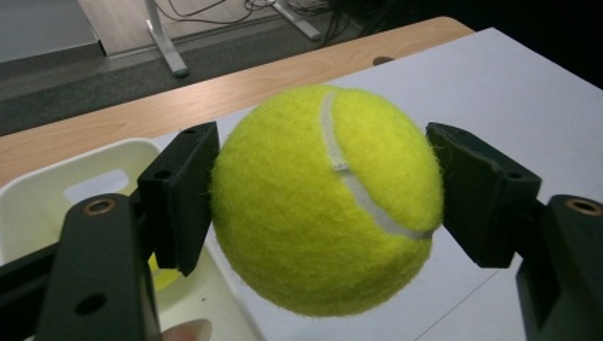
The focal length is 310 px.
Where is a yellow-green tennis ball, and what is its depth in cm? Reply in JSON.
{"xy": [327, 199], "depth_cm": 7.2}
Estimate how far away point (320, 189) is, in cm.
7.2
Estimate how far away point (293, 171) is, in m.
0.074
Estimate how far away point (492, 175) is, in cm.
7.8
